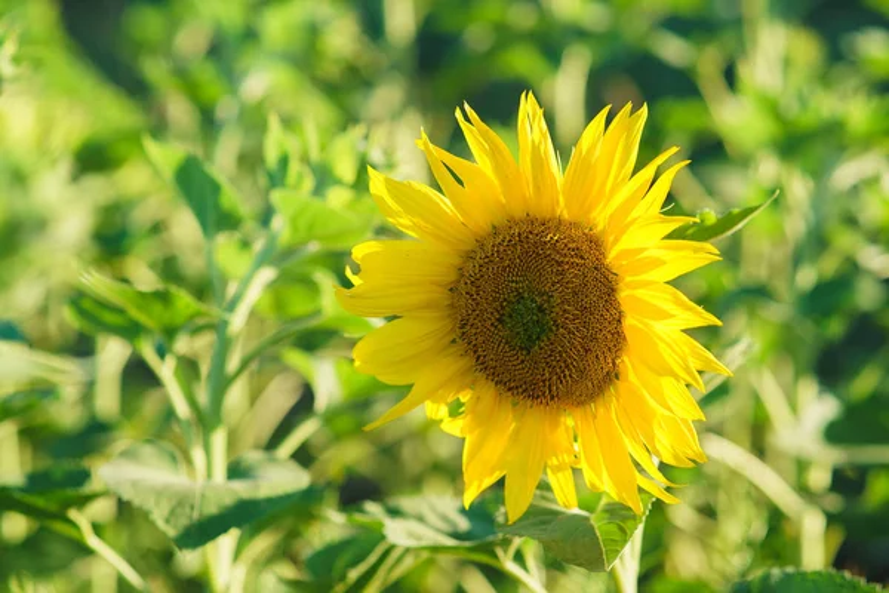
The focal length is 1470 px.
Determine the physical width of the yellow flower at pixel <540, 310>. about 8 in
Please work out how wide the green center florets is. about 1 in
